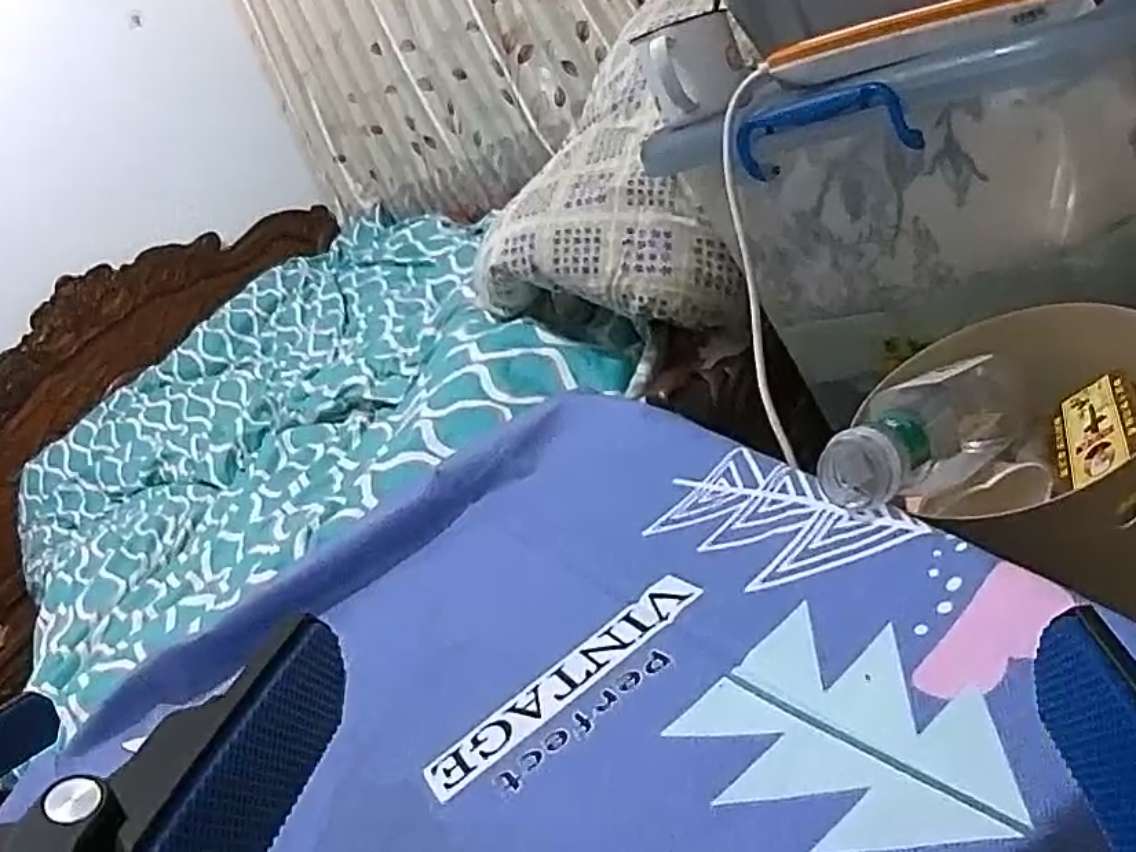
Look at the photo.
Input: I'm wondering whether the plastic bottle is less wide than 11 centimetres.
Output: yep
